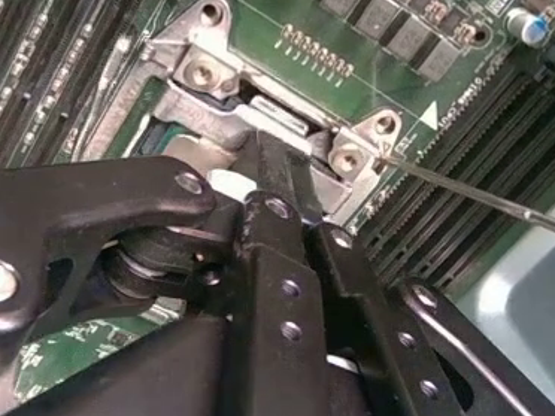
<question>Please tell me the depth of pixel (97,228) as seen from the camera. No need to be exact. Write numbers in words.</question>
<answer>nine centimetres</answer>
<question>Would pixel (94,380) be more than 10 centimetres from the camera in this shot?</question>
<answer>no</answer>
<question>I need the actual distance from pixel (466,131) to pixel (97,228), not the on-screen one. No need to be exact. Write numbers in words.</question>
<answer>eleven centimetres</answer>
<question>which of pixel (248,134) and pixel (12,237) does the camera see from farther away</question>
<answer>pixel (248,134)</answer>
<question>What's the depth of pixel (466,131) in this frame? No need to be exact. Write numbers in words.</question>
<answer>seventeen centimetres</answer>
